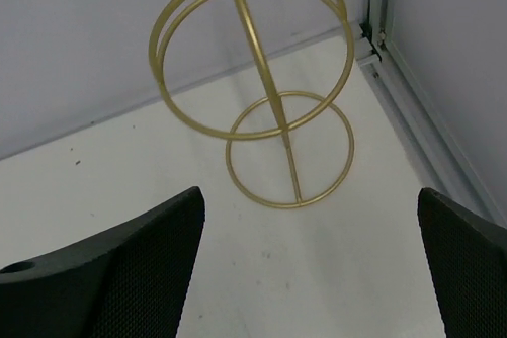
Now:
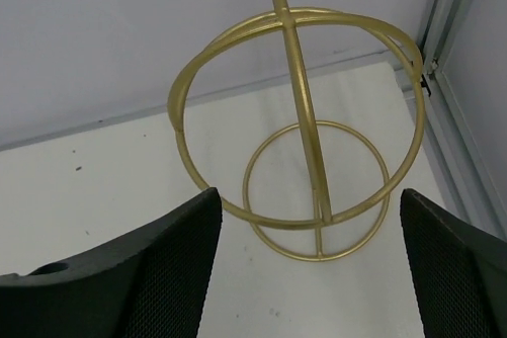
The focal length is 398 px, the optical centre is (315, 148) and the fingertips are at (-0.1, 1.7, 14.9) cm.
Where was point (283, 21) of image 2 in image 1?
out of view
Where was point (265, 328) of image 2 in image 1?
[259, 269]
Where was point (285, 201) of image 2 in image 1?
[264, 164]
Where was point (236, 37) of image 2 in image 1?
out of view
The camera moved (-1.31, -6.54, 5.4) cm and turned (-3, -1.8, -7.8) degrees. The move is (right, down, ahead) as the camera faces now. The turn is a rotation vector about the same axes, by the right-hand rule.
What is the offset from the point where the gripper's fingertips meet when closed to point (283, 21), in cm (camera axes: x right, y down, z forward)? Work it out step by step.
Same point in image 1: out of view, so can't triangulate
Estimated depth: about 16.2 cm
Right of the camera = (x - centre x) * depth / focal length = (283 - 315) * 16.2 / 398 = -1.3 cm
Down from the camera = (y - centre y) * depth / focal length = (21 - 148) * 16.2 / 398 = -5.2 cm
Offset = (right, down, depth) - fingertips = (-1.3, -5.2, 16.2) - (-0.1, 1.7, 14.9) = (-1.2, -6.9, 1.3) cm
Between the fingers? no
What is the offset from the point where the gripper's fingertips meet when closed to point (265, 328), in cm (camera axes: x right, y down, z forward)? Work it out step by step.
Same point in image 1: (259, 269)
Lens distortion: small
Without the rotation = (259, 269) rotated by (3, 1.8, 7.8) degrees = (258, 238)
Parallax in y = 238 - 328 = -90 px
Pixels from centre = 238 - 148 = 90 px
Depth = (focal length * move down - pixels from centre * move ahead) / parallax = (398 * (-6.54) - 90 * 5.4) / (-90) = (-2602.92 - 486) / (-90) = -3088.92 / (-90) = 34.3 cm
Right of the camera: about -4.3 cm
Down from the camera: about 15.7 cm
Offset = (right, down, depth) - fingertips = (-4.3, 15.7, 34.3) - (-0.1, 1.7, 14.9) = (-4.2, 14.0, 19.4) cm
Between the fingers? no
